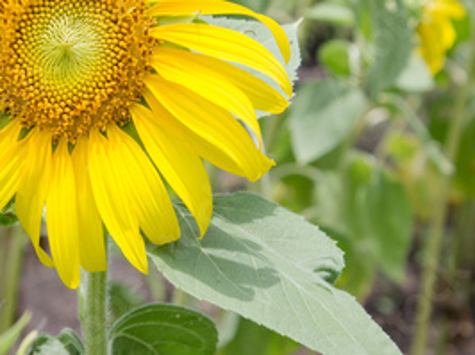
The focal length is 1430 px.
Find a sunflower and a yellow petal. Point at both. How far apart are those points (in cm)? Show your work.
Sunflower: pixel (72, 68), depth ≈ 57.2 cm
Yellow petal: pixel (65, 218), depth ≈ 53.3 cm
Difference in the image plane ≈ 5.6 cm
Depth difference = 57.2 − 53.3 = 3.9 cm
Total distance = √(difference in the image plane² + depth difference²) = √(5.6² + 3.9²) = 6.8 cm
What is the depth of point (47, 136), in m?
0.56
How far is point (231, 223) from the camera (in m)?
0.56
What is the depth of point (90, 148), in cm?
55.0
